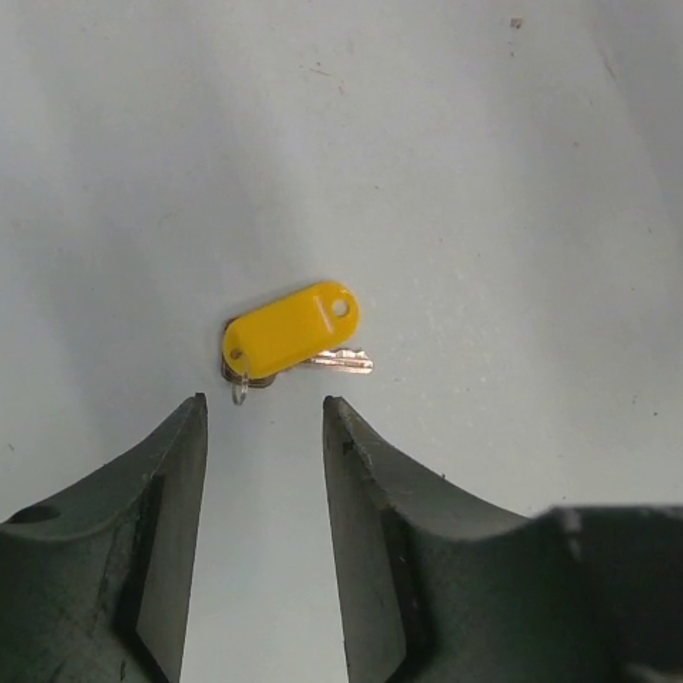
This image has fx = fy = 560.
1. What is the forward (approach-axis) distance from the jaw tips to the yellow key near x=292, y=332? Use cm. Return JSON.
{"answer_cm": 3.9}
